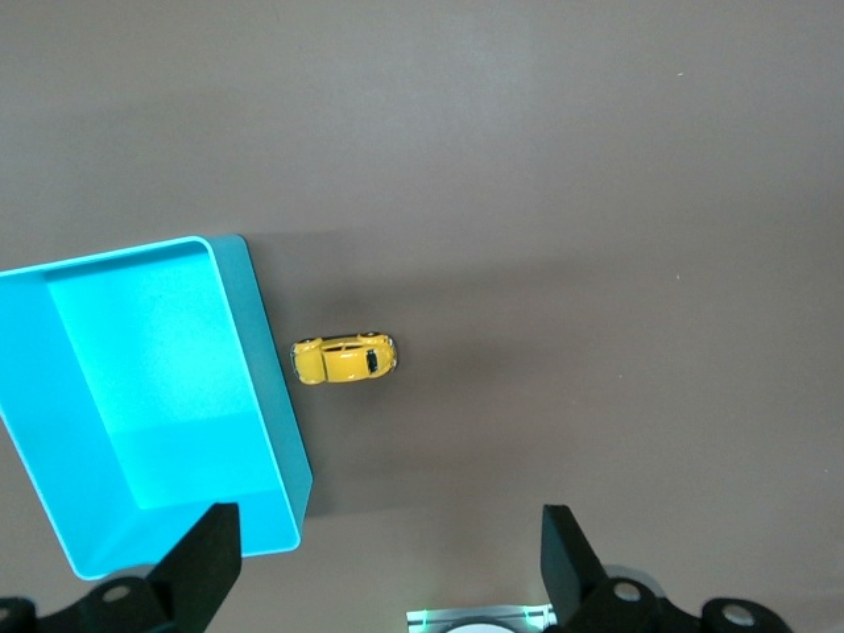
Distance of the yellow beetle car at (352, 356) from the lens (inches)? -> 20 in.
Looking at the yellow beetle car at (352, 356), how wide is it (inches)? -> 2 in.
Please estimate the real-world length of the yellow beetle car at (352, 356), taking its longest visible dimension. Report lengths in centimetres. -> 11 cm.
